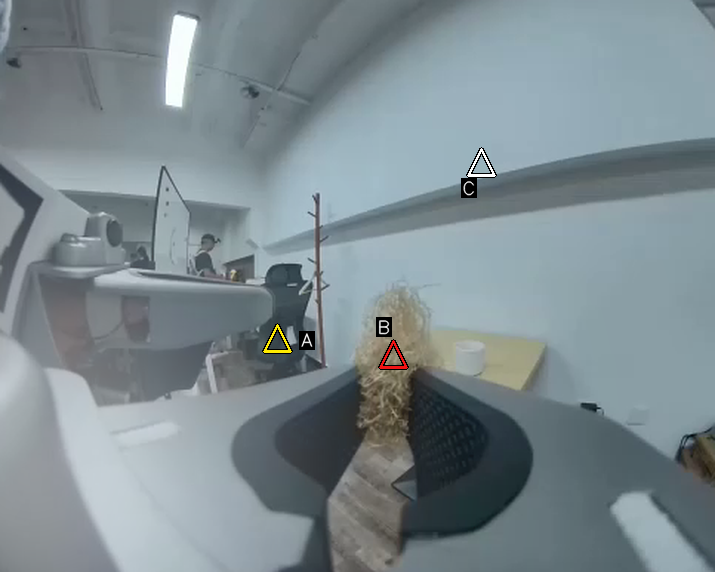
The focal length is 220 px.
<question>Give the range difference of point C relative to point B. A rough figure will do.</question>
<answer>696 mm.</answer>
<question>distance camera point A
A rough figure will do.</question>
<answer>1734 mm.</answer>
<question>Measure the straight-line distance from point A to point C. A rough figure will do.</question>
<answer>1769 mm.</answer>
